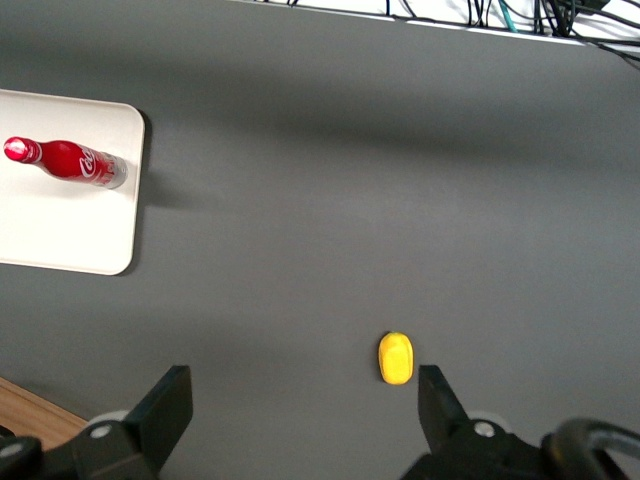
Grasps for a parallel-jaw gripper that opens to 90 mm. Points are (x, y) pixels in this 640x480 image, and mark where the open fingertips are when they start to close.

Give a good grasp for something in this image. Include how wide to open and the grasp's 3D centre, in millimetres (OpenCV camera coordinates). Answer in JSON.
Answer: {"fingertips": [[371, 353], [415, 355]], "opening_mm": 70, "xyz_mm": [109, 181, 608]}

